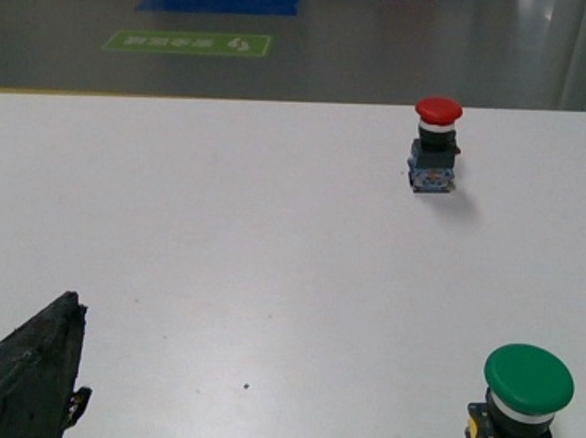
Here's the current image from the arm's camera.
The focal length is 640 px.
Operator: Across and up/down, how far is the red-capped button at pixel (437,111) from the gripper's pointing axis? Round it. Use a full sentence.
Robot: Move the gripper 11 cm to the right and 14 cm down.
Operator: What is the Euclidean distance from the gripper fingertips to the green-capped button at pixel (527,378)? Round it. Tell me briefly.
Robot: Looks like 20 cm.
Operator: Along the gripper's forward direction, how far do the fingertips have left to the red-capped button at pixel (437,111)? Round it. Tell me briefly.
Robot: Around 39 cm forward.
